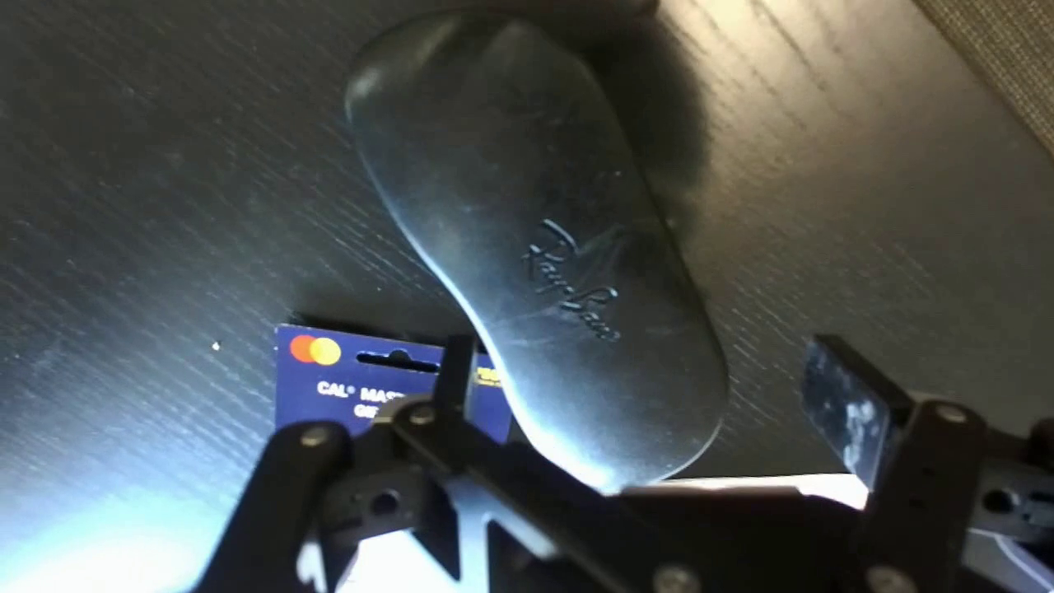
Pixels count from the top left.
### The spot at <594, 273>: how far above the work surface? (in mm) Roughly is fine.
Approx. 46 mm

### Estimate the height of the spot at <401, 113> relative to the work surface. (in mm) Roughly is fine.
Approx. 43 mm

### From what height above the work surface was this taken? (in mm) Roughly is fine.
Approx. 212 mm

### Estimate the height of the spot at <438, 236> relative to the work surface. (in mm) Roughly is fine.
Approx. 42 mm

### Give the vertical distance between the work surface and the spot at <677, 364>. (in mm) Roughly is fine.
Approx. 45 mm

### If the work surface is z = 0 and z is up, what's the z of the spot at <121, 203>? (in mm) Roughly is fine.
Approx. 0 mm

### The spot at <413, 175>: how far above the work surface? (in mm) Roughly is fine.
Approx. 43 mm

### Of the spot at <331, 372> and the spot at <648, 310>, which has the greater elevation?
The spot at <648, 310>

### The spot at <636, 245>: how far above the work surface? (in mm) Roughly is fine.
Approx. 46 mm

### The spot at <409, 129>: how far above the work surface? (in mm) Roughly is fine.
Approx. 44 mm

